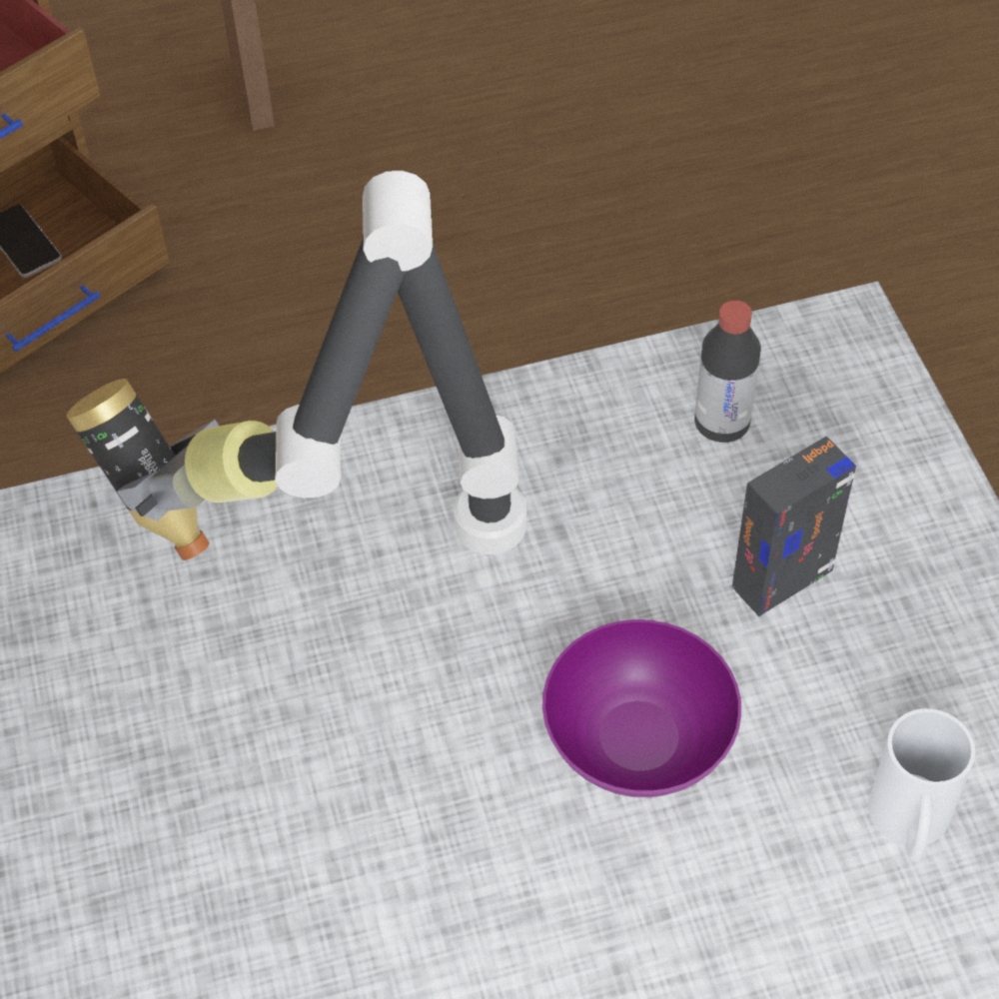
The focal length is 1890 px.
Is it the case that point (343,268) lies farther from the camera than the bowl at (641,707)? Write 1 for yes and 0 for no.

1

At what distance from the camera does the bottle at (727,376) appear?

1.78 m

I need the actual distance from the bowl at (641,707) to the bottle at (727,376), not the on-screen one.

0.33 m

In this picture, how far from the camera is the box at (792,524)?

1.65 m

